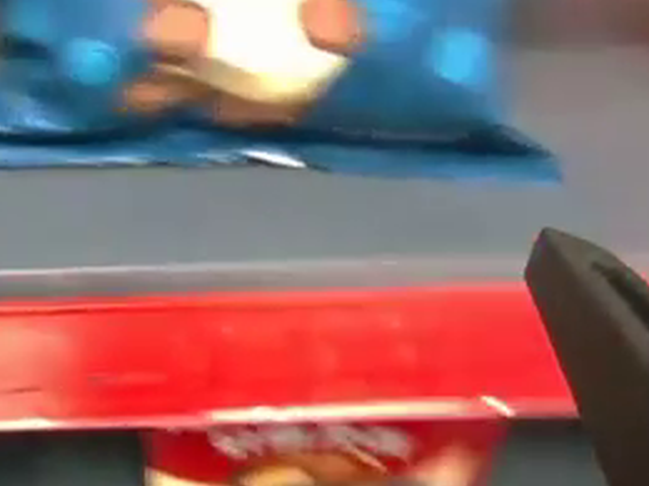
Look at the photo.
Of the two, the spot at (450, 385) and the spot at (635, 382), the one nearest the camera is the spot at (635, 382).
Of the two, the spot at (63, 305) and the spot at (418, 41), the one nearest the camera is the spot at (63, 305).
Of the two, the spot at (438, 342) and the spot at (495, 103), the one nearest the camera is the spot at (438, 342).
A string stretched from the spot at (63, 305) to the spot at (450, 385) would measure 0.121m.
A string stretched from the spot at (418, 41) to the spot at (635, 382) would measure 0.187m.
